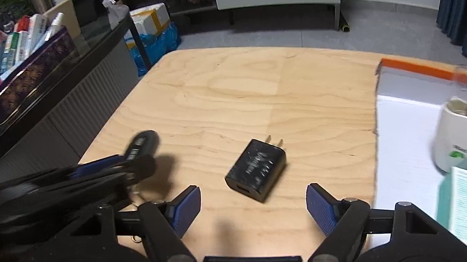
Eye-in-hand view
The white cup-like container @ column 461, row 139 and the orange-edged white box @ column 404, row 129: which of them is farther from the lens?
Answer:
I think the orange-edged white box.
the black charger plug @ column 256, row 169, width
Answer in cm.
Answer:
Probably around 3.7 centimeters.
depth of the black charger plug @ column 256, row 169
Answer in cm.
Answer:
Depth: 19.4 centimeters.
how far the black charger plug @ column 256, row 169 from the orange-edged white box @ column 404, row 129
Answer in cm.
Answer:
15.5 centimeters
